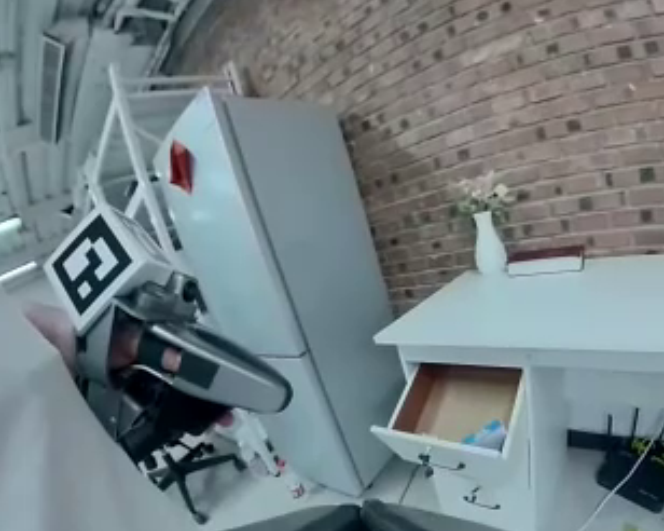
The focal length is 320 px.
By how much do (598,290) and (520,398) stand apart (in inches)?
14.85

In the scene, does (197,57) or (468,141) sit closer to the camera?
(468,141)

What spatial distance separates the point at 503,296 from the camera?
859 millimetres

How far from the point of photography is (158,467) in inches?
61.33

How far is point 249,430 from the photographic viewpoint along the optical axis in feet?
4.845

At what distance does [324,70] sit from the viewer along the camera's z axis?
146.9 centimetres

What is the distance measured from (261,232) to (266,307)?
0.858 ft

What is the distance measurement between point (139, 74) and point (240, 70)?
0.999 m

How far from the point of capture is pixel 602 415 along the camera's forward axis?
0.901 meters

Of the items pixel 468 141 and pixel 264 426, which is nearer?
pixel 468 141

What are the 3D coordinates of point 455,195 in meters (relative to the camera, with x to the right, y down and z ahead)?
(0.440, -0.263, 1.140)

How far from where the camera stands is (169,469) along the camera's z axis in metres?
1.471

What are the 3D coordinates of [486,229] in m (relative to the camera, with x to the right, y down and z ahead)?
(0.532, -0.139, 1.080)

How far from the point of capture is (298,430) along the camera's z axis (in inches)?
49.41

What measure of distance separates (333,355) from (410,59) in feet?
3.905

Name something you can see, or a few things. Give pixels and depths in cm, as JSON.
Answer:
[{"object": "drawer", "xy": [443, 400], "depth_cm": 83.4}]

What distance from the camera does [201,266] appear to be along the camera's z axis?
52.59 inches

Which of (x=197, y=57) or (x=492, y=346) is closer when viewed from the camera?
(x=492, y=346)
